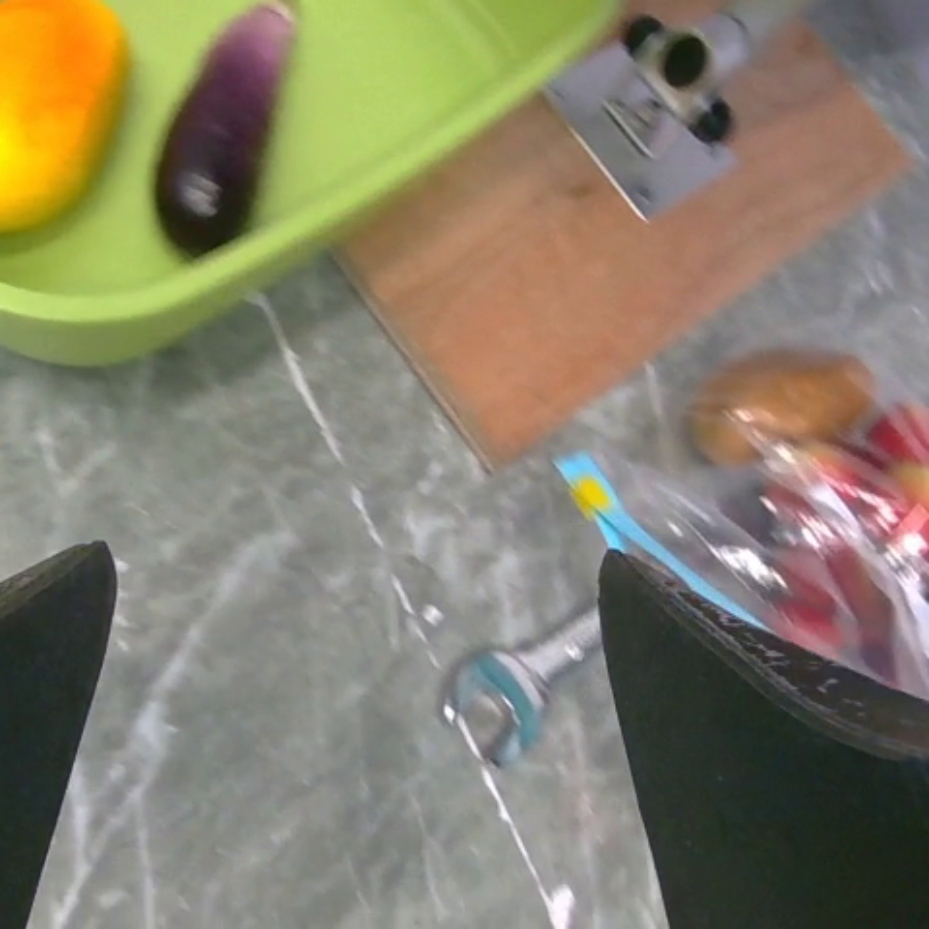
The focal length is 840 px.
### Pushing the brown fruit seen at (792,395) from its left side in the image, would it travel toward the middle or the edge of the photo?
The edge

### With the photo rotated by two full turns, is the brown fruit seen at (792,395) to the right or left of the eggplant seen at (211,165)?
Right

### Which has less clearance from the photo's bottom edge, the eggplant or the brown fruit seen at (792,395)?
The brown fruit

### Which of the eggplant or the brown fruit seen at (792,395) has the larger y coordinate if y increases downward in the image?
The brown fruit

